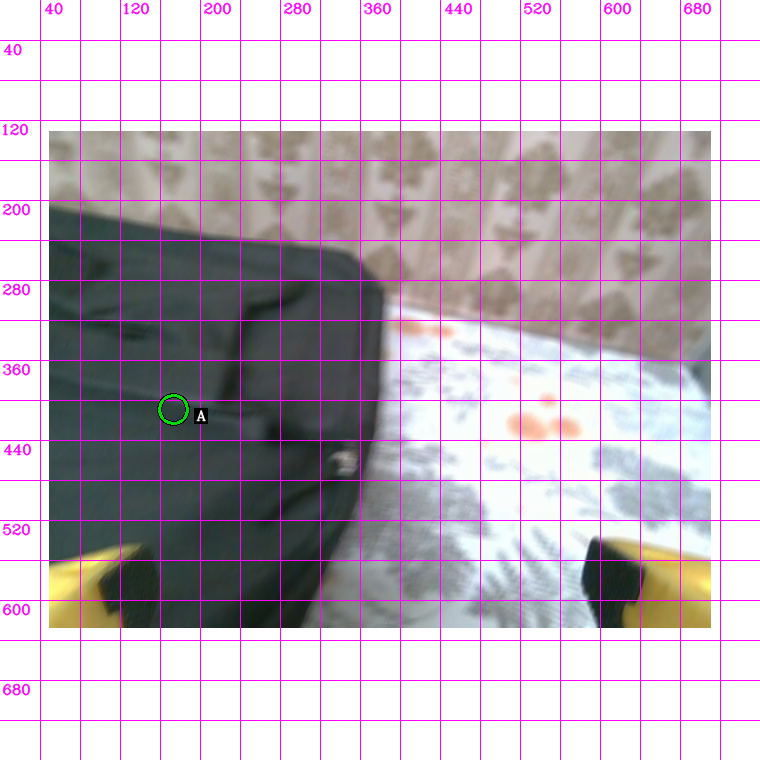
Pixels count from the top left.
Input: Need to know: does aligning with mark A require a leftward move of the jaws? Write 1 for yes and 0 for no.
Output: 1
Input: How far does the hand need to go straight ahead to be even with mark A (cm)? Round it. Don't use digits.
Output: fifteen centimetres
